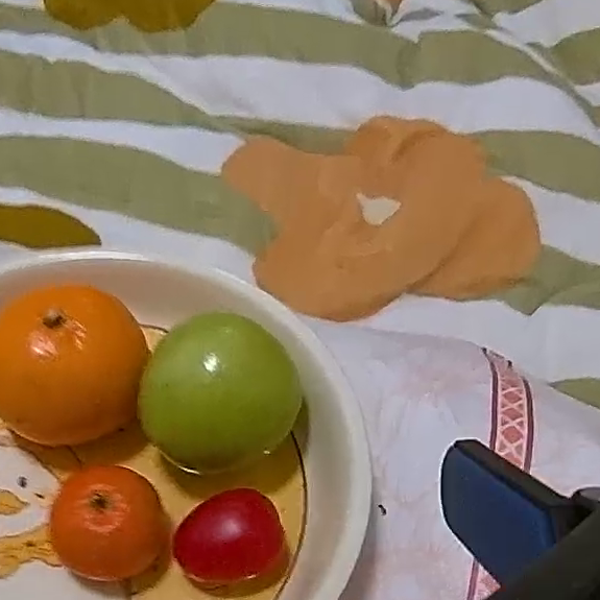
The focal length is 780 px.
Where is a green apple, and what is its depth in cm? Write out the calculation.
Pixel: (220, 398)
Edges: (142, 425), (290, 357)
Size in pixels = sqrt((290 - 142)**2 + (425 - 357)**2) = 163 px
Actual size ~ 5.5 cm
Depth = focal length * actual size / size in pixels = 780 * 5.5 / 163 = 26.3 cm
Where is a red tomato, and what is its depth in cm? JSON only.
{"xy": [232, 538], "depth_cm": 23.5}
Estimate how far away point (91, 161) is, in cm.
70.6
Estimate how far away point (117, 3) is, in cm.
89.4
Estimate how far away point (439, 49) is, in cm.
76.2
